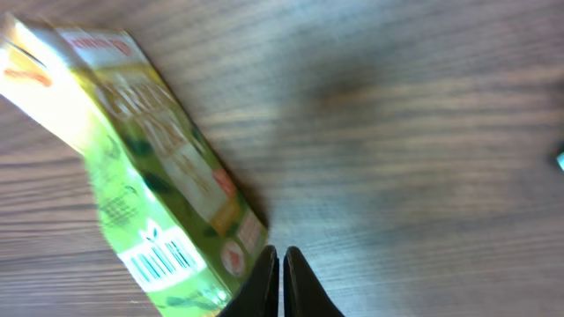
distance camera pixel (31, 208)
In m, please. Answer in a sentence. In camera coordinates, pixel (31, 208) has a depth of 0.19 m.
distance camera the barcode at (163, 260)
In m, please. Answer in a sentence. In camera coordinates, the barcode at (163, 260) has a depth of 0.11 m.
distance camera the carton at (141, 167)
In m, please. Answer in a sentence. In camera coordinates, the carton at (141, 167) has a depth of 0.11 m.
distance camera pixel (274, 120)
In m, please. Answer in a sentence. In camera coordinates, pixel (274, 120) has a depth of 0.14 m.
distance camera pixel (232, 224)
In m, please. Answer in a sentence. In camera coordinates, pixel (232, 224) has a depth of 0.13 m.
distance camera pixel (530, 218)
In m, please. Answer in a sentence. In camera coordinates, pixel (530, 218) has a depth of 0.14 m.
